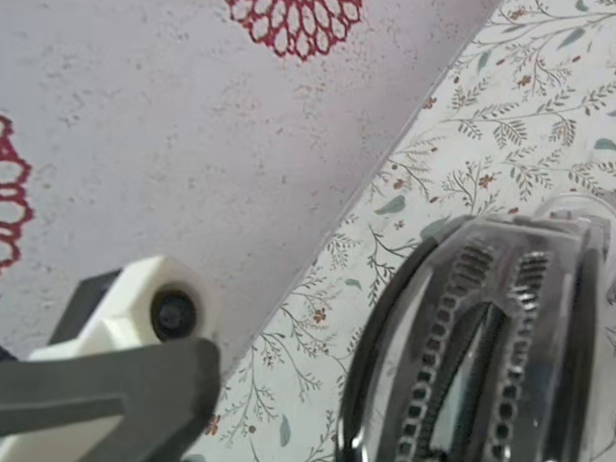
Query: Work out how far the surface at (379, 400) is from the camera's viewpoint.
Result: 9.9 centimeters
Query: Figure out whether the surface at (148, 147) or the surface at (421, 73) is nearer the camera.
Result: The surface at (148, 147)
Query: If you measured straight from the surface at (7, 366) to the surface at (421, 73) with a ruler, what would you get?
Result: 60.7 centimeters
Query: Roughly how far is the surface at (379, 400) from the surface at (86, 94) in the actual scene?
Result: 45.2 centimeters
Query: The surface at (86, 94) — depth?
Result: 49.7 centimeters
